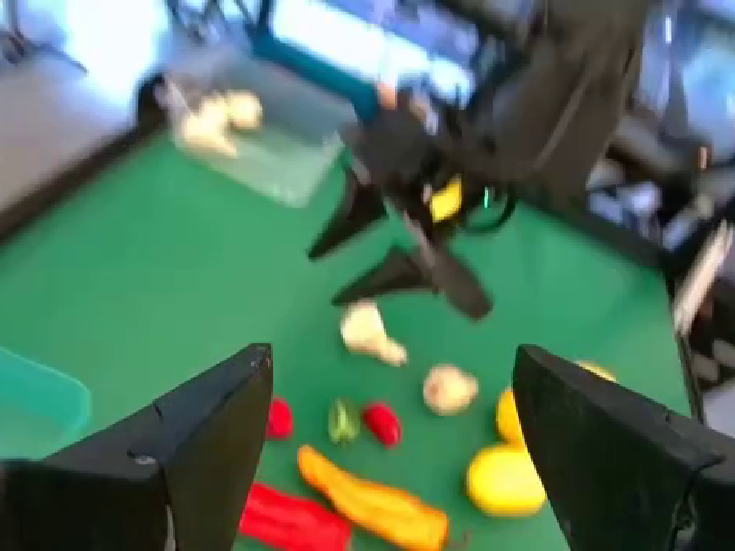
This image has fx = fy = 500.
(1) I want to know how far the spot at pixel column 539, row 28 is from the camera. Round it.
Solution: 31 cm
(2) Looking at this photo, is the spot at pixel column 427, row 380 or the spot at pixel column 371, row 528 farther from where the picture was taken?
Solution: the spot at pixel column 427, row 380
(3) Find the distance between the spot at pixel column 666, row 72 and the camera. Round it.
Solution: 127 cm
(4) Is it the spot at pixel column 392, row 406 or the spot at pixel column 725, row 133 that's closer to the camera?
Solution: the spot at pixel column 392, row 406
(5) From the camera, how far is the spot at pixel column 225, row 224? Round it.
Solution: 53 cm
(6) How far is the spot at pixel column 225, row 224 to the spot at pixel column 427, row 380? Round it.
Solution: 27 cm
